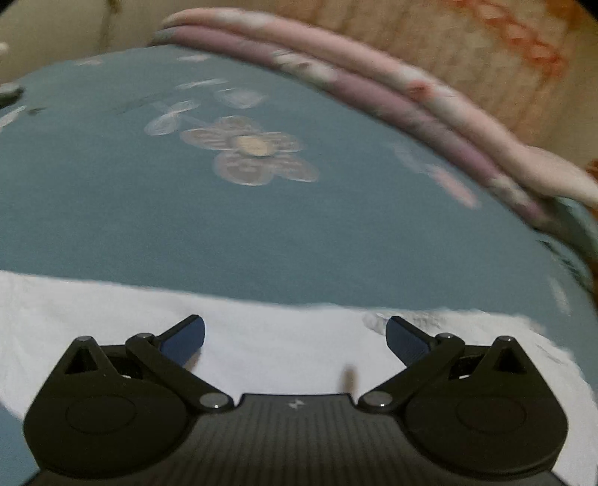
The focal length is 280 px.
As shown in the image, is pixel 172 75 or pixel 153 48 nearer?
pixel 172 75

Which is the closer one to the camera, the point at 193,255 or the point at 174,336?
the point at 174,336

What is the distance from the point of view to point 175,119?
0.278 m

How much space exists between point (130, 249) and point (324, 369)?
145mm

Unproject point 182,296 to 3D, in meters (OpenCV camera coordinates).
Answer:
(-0.066, 0.026, 0.153)

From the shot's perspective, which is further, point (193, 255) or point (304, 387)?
point (193, 255)

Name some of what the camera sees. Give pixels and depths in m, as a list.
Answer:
- blue flowered bedsheet (150, 209): 0.188 m

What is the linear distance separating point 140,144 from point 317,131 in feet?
0.824

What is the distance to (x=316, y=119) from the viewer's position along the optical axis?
1.375 feet

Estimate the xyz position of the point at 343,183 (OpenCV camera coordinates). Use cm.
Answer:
(5.5, -8.0, 31.2)

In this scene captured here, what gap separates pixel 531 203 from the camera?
0.654 metres

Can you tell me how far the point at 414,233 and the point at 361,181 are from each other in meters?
0.091

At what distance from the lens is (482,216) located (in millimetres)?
460

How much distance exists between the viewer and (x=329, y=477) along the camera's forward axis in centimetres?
3.6

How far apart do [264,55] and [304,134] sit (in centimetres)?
37.4

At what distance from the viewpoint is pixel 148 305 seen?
141 mm

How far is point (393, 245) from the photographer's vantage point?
0.270 meters

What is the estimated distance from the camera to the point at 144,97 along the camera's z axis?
29.1 cm
